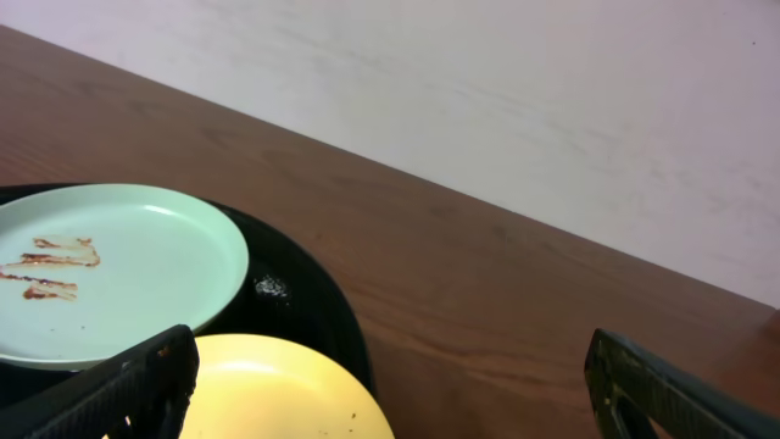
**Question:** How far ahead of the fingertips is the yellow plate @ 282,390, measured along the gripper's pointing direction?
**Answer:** 10.6 centimeters.

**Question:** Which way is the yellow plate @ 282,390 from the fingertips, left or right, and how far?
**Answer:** Left 6.5 centimeters.

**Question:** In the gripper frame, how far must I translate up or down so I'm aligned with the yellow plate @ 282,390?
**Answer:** Down 12.8 centimeters.

